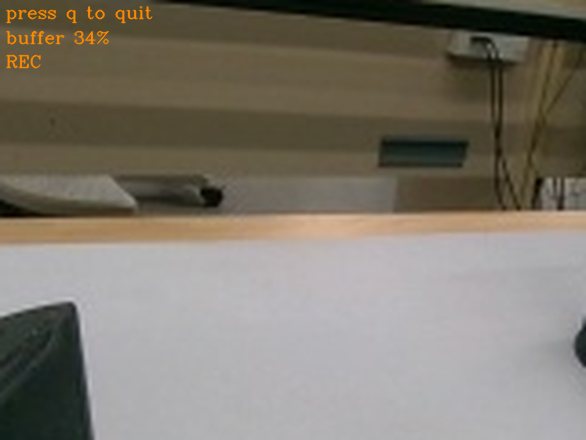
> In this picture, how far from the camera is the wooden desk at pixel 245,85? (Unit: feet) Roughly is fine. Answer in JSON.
{"estimate_ft": 5}
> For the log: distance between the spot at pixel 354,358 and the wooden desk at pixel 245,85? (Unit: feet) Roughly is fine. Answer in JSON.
{"estimate_ft": 4}
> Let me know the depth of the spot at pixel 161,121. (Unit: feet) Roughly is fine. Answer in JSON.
{"estimate_ft": 5}
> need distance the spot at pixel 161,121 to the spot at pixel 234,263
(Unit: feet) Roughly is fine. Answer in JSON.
{"estimate_ft": 4}
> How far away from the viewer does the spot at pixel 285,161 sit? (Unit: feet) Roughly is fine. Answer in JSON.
{"estimate_ft": 5}
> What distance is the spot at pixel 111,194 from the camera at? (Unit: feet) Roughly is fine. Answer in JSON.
{"estimate_ft": 7}
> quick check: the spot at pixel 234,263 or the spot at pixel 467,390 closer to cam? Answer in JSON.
{"estimate": "spot at pixel 467,390"}
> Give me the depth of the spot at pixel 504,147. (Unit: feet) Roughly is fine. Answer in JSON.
{"estimate_ft": 6}
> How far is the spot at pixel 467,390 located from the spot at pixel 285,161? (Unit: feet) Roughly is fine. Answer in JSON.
{"estimate_ft": 4}
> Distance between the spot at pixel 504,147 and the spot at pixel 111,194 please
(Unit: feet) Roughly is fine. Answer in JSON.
{"estimate_ft": 3}
